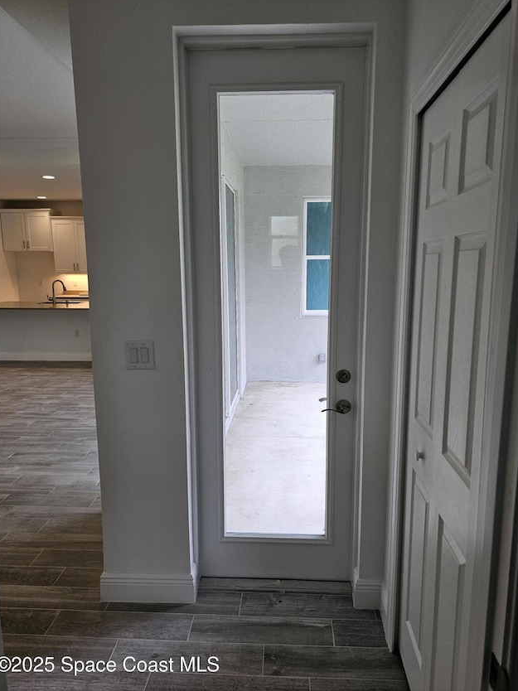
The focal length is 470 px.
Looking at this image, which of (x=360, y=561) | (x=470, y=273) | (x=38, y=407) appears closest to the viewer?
(x=470, y=273)

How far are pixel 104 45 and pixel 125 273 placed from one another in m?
0.86

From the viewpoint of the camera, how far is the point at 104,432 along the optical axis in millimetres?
2049

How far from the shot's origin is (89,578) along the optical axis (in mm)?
2307

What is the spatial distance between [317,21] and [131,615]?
99.3 inches

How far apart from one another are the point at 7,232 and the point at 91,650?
7.94 meters

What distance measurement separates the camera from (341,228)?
195 centimetres

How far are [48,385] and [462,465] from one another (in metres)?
5.86

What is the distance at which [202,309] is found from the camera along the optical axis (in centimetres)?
206

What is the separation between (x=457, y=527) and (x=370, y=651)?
100cm

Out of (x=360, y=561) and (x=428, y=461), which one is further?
(x=360, y=561)

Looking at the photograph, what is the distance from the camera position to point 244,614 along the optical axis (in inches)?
80.2

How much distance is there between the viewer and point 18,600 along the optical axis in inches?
85.0

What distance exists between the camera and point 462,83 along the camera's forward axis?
1.17m

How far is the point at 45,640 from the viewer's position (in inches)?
75.8

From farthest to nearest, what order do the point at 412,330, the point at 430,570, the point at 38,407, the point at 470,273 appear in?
1. the point at 38,407
2. the point at 412,330
3. the point at 430,570
4. the point at 470,273

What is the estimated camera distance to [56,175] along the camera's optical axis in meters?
6.02

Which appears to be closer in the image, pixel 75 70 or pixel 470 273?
pixel 470 273

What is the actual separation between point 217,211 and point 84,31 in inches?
32.1

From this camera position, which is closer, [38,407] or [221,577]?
[221,577]

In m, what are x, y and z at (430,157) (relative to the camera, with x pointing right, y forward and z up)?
(0.54, 1.48, 0.60)

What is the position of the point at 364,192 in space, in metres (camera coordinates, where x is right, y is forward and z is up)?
(0.43, 1.90, 0.62)

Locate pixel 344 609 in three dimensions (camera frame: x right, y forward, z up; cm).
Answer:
(38, 207, -116)
